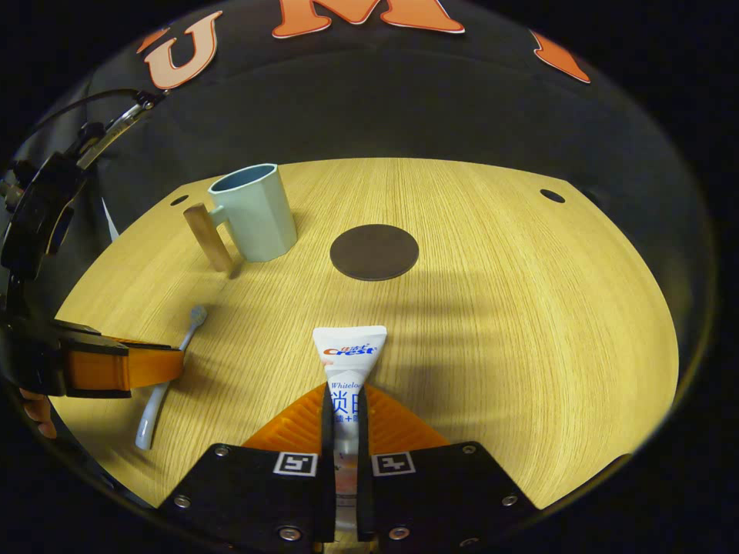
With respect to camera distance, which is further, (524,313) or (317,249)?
(317,249)

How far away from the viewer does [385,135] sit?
41.7cm

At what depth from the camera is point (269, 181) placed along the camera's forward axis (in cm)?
19.2

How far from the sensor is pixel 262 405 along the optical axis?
135 mm

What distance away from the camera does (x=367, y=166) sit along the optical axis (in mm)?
424

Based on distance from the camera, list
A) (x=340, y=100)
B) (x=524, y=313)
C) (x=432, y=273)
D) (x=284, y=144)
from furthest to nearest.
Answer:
(x=284, y=144) > (x=340, y=100) > (x=432, y=273) > (x=524, y=313)

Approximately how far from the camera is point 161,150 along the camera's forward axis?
43.1cm

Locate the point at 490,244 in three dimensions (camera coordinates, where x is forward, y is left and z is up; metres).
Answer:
(0.241, -0.131, 0.040)

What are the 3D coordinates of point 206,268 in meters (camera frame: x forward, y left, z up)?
(0.244, 0.191, 0.012)

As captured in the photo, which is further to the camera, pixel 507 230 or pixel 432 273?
pixel 507 230

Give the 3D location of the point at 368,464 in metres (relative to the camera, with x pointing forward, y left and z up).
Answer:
(0.061, -0.002, -0.073)

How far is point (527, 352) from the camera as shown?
0.151m

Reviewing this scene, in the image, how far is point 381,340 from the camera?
16.3 cm

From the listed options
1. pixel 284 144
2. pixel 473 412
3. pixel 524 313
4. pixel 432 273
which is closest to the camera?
pixel 473 412

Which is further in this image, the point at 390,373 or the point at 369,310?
the point at 369,310

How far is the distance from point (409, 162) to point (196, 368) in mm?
494

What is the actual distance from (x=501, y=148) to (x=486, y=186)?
15.7 centimetres

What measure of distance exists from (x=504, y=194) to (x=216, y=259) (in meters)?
0.401

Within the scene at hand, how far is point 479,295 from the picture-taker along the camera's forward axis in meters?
0.193

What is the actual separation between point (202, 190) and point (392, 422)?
64.1 centimetres

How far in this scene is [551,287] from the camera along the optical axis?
0.192m

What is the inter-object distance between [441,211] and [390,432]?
0.902ft

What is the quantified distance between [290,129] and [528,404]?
612mm
